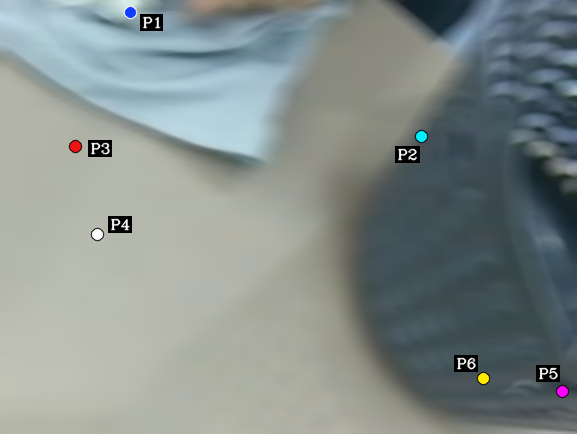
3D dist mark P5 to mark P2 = 15.2 cm
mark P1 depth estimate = 46.1 cm
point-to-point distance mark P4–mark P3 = 6.0 cm
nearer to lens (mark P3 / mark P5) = Mark P5
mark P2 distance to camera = 37.7 cm
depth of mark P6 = 35.1 cm
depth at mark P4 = 42.1 cm
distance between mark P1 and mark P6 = 32.0 cm
